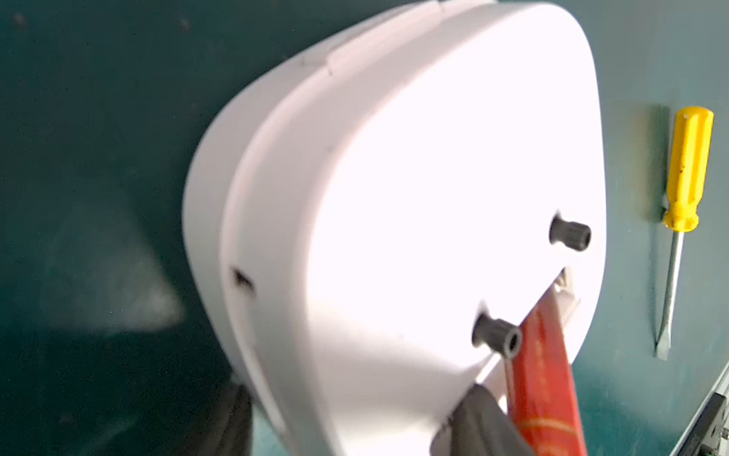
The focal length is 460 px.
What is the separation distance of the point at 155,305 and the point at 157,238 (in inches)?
0.45

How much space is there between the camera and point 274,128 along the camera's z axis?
0.238 feet

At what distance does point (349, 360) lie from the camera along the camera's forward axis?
0.074 metres

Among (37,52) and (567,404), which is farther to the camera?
(567,404)

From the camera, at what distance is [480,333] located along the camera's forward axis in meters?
0.096

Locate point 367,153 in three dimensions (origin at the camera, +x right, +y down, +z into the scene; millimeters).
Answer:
(0, -11, 67)

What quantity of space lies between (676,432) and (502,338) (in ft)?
1.292

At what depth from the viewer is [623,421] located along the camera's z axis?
0.297 meters

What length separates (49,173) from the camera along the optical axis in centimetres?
6.8

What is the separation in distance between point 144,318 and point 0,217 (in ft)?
0.092

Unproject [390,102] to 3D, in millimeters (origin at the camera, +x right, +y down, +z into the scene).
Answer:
(4, -18, 69)

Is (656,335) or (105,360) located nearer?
(105,360)

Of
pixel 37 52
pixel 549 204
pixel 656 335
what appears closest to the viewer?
pixel 37 52

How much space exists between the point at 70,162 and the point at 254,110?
29 mm

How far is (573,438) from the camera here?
0.106 metres

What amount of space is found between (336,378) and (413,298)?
18mm

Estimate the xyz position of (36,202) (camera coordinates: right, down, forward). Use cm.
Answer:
(-4.9, -0.4, 6.8)

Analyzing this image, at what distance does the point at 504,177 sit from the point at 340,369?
4.6cm

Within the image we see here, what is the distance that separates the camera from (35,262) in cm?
7.1

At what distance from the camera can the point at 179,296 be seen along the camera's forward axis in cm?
8.8

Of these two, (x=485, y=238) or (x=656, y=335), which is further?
(x=656, y=335)

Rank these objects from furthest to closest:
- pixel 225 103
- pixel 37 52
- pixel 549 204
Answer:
pixel 549 204, pixel 225 103, pixel 37 52

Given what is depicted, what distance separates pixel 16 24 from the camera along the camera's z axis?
0.198ft
